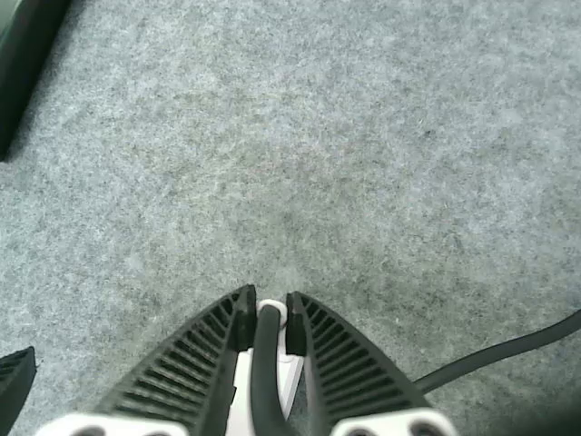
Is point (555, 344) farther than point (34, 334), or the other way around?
point (34, 334)

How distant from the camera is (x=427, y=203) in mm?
203

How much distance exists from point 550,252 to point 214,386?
0.17 metres

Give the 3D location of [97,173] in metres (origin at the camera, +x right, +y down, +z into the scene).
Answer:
(-0.112, -0.024, 0.244)

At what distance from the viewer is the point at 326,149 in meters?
0.22

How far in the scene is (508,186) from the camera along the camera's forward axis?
0.20 meters

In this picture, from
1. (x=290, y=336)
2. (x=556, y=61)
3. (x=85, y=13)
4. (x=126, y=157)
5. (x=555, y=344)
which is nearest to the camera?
(x=290, y=336)

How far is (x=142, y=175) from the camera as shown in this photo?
238mm

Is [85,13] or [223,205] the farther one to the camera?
[85,13]

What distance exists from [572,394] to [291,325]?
13.7cm

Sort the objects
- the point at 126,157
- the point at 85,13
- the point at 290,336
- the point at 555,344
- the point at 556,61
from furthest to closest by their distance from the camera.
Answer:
the point at 85,13 → the point at 126,157 → the point at 556,61 → the point at 555,344 → the point at 290,336

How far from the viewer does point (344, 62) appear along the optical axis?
233mm

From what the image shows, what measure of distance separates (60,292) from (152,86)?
13.1cm

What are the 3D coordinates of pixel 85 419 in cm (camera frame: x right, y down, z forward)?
(-3.6, 3.6, 7.3)

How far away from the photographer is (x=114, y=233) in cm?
23.0

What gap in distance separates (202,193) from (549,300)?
17.5 centimetres

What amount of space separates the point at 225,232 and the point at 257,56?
0.11 m

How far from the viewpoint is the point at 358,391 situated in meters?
0.08

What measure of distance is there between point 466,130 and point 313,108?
0.08 m

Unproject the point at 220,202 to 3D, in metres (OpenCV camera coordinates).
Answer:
(-0.036, -0.007, 0.224)

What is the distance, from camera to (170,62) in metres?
0.26

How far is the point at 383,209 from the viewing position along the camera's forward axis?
206 mm

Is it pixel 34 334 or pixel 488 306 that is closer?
pixel 488 306
